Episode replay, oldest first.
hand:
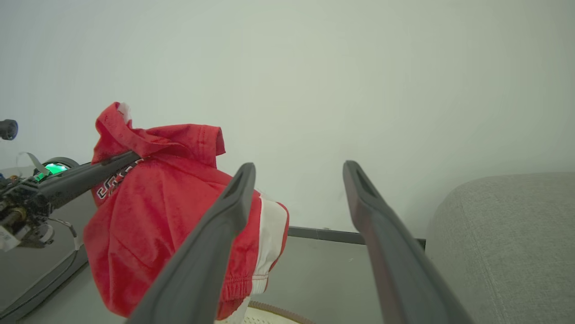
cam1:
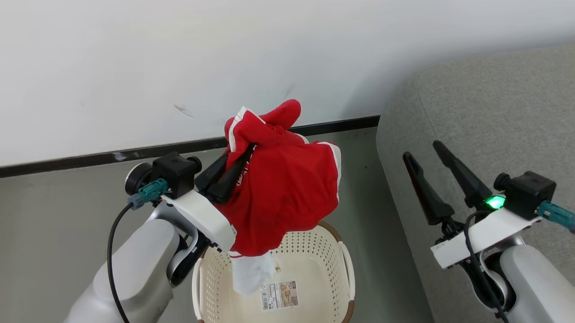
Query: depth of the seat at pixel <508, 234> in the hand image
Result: about 25.0 cm
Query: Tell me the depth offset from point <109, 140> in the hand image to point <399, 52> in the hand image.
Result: about 18.9 cm
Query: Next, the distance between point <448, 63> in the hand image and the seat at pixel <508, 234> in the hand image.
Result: about 27.7 cm
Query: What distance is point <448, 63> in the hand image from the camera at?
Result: about 36.9 cm
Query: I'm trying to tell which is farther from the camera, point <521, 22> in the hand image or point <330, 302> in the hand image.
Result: point <330, 302> in the hand image
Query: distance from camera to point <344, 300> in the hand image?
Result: about 55.7 cm
